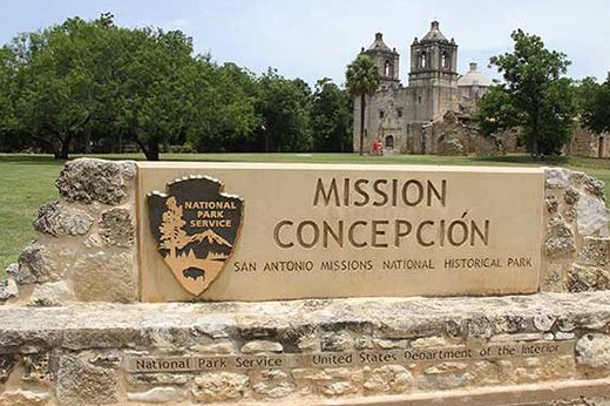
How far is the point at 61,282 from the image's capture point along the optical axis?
176 inches

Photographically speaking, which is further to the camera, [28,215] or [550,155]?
[550,155]

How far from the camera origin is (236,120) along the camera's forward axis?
118 ft

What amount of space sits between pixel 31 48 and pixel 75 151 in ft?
46.7

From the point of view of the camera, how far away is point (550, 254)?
16.3ft

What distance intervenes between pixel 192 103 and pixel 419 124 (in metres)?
35.9

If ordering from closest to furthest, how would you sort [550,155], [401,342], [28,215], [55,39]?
[401,342]
[28,215]
[55,39]
[550,155]

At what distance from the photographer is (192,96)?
1285 inches

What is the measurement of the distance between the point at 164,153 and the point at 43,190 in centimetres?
3207

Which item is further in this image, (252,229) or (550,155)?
(550,155)

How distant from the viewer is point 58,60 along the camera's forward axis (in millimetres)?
32055

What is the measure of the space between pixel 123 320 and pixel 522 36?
145ft

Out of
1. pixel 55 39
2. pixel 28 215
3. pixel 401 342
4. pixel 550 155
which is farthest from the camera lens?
pixel 550 155

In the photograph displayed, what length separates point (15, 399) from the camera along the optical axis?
157 inches

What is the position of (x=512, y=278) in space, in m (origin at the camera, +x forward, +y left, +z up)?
(4.94, -1.66, -0.61)

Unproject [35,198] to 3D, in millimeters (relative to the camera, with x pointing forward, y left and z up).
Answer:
(15857, 6640, 99)

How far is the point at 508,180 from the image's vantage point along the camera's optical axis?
4878 millimetres

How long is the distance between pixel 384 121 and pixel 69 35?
4004 centimetres

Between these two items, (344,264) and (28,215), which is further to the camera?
(28,215)

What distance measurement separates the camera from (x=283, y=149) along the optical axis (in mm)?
63140

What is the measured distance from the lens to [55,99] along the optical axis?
30794mm

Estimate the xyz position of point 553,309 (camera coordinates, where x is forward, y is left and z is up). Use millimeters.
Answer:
(4509, -1827, -782)

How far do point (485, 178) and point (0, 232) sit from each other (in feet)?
31.5
